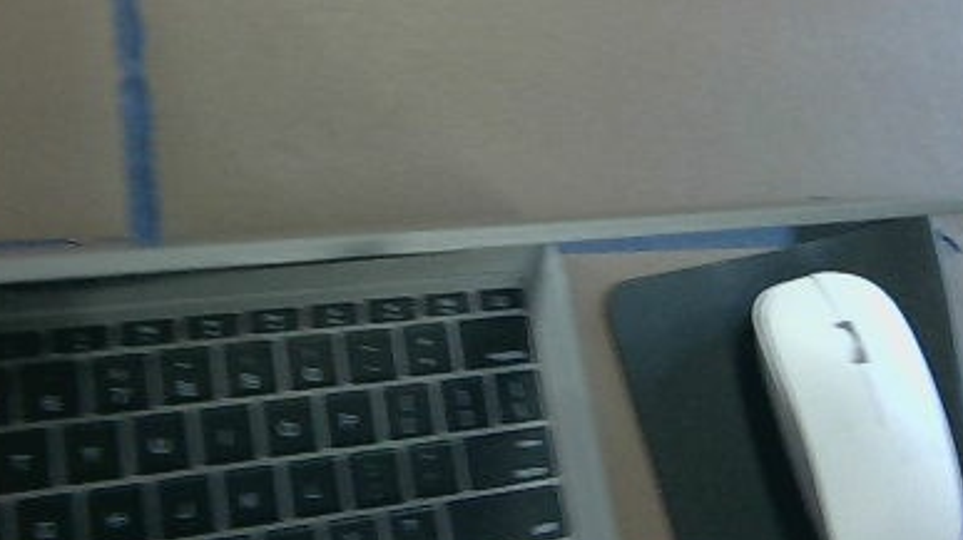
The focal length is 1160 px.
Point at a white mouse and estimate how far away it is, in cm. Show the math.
Position in the image: (862, 416)
Edges: (792, 457), (940, 408)
Size in pixels = √((940 - 792)² + (457 - 408)²) = 156 px
Actual size ≈ 5.7 cm
Distance = focal length × actual size / size in pixels = 1160 × 5.7 / 156 = 42.4 cm
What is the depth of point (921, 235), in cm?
44.8
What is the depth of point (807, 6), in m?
0.483
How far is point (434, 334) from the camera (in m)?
0.378
